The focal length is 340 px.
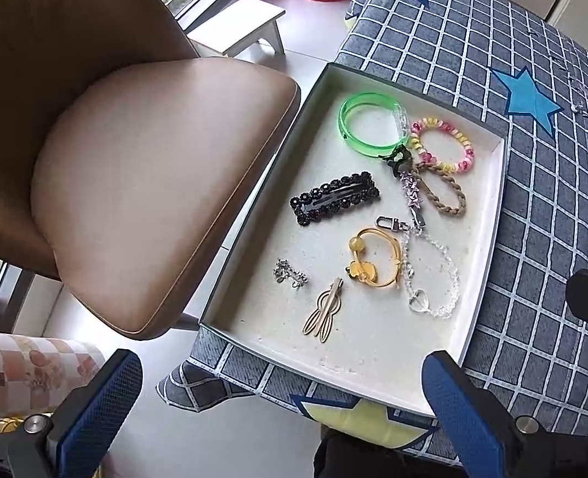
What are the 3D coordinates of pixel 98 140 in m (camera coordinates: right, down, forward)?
(-0.333, -0.173, 0.495)

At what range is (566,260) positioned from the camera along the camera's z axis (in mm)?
292

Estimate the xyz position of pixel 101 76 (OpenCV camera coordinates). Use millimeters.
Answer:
(-380, -331, 541)

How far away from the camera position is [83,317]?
84.9 cm

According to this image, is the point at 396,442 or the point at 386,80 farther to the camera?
the point at 386,80

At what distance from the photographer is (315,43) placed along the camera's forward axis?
1135mm

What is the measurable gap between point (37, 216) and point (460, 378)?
0.632m

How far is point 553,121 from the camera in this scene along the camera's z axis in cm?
35.0

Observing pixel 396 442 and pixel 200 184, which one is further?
pixel 200 184

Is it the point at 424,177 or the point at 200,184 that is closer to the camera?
the point at 424,177

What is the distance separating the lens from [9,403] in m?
0.408

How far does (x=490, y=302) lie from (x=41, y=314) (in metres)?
1.114

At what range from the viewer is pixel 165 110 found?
0.504 m

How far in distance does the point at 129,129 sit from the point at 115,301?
28.4 centimetres

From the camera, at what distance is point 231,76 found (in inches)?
20.51

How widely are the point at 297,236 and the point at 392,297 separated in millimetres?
100

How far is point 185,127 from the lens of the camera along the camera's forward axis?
1.609ft

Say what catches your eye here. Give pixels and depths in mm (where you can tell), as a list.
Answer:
- gold clip [325,311]: 280 mm
- black hair clip [336,199]: 304 mm
- yellow hair tie [374,259]
- green bangle [369,122]
- brown chair [86,127]: 505 mm
- pink-yellow coil bracelet [443,144]
